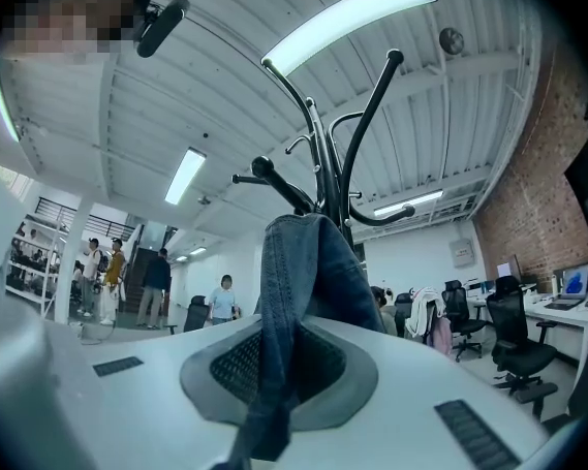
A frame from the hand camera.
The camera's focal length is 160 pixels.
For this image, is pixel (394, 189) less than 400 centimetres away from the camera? yes
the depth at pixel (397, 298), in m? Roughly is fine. 2.48
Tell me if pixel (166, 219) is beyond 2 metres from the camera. yes
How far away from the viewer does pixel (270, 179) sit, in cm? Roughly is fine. 15
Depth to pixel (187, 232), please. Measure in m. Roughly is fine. 3.61
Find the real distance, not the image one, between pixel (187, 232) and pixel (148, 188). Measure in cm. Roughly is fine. 167
